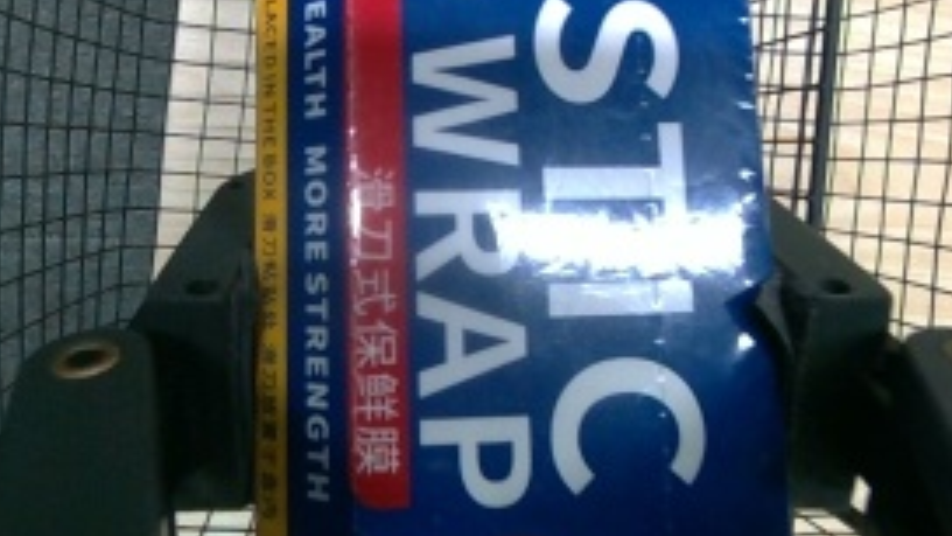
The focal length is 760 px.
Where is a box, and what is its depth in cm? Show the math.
Pixel: (523, 415)
Opposite edges: (260, 169), (757, 169)
Size in the image = 757 - 260 = 497 px
True size: about 5.0 cm
Distance = focal length * true size / size in the image = 760 * 5.0 / 497 = 7.6 cm
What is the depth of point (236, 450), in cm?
7.4
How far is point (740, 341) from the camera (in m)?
0.07
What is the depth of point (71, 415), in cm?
6.2
